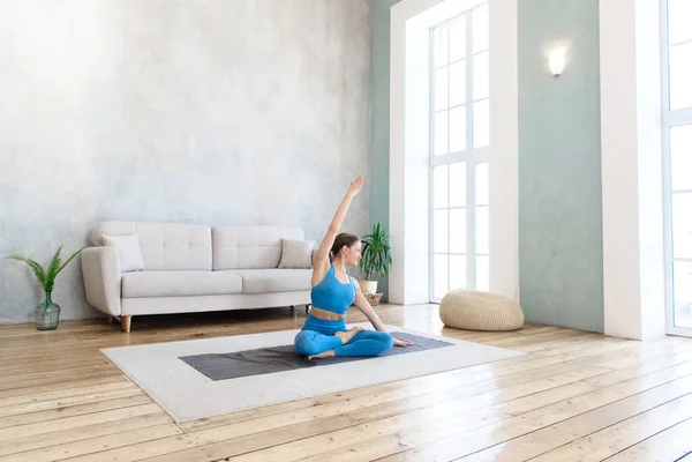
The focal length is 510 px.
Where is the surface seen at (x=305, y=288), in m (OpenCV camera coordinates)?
(-0.39, 0.54, 4.83)

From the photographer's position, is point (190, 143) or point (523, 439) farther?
point (190, 143)

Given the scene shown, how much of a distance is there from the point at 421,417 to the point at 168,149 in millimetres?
4096

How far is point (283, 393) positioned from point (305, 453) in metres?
0.67

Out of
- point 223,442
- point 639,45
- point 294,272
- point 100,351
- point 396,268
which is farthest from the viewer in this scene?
point 396,268

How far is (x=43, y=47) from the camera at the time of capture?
181 inches

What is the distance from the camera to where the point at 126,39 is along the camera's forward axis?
500cm

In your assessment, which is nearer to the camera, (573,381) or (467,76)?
(573,381)

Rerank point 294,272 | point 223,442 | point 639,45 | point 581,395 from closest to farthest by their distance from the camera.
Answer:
point 223,442, point 581,395, point 639,45, point 294,272

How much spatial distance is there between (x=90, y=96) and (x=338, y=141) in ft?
9.10

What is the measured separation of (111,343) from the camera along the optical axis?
3.56 meters

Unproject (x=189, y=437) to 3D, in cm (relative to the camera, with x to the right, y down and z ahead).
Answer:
(-55, 72, 179)

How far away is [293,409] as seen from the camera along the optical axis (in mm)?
2104

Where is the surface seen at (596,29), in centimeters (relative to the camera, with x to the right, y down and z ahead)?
(204, -163, 415)

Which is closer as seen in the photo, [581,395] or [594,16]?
[581,395]

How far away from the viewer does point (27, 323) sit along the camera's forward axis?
4.39 metres

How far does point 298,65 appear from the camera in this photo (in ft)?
19.8

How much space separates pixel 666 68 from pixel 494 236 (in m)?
1.95

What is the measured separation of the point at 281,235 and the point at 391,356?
2.69 metres

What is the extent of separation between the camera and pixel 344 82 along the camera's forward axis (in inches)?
253

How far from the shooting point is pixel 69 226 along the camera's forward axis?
4.66 metres

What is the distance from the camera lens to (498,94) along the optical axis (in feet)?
16.1

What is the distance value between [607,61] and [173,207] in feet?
13.5
